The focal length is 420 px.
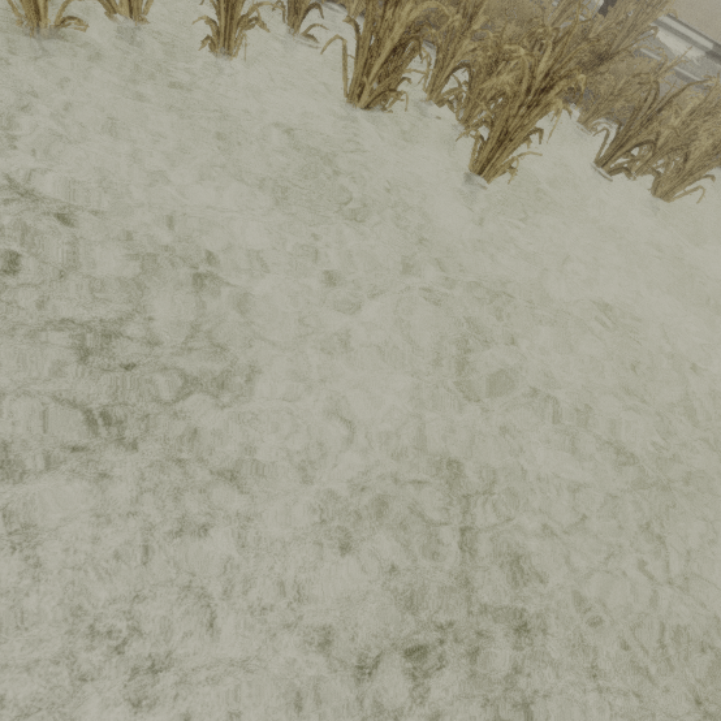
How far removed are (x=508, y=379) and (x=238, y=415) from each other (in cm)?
245

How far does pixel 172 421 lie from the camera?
8.91 feet

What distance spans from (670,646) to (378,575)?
7.89 ft

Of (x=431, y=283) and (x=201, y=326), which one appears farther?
(x=431, y=283)

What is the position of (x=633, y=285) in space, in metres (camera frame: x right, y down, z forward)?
(3.72, -1.03, 5.49)

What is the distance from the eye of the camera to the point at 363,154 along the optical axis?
15.8 ft

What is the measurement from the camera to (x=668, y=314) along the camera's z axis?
544 cm

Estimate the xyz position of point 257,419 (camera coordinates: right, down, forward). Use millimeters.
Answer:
(-704, 399, 2906)

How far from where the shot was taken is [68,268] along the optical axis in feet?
9.64

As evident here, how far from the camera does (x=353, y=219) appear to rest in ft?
13.8

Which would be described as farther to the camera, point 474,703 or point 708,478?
point 708,478

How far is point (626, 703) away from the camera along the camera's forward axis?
2843 mm

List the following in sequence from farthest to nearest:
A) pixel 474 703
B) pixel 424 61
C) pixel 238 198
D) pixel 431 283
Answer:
pixel 424 61 → pixel 431 283 → pixel 238 198 → pixel 474 703

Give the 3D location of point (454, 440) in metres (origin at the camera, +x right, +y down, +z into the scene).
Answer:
(0.77, 0.64, 3.37)

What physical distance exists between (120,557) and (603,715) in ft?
10.3

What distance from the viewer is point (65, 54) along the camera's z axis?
153 inches

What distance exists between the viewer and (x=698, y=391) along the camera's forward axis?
483 cm

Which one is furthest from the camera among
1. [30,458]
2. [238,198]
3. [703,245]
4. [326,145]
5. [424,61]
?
[703,245]

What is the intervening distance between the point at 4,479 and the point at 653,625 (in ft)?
14.5

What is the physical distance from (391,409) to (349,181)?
8.65ft

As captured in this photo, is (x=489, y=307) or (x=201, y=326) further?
(x=489, y=307)

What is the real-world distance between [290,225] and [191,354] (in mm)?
1603

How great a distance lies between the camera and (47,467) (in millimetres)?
2379
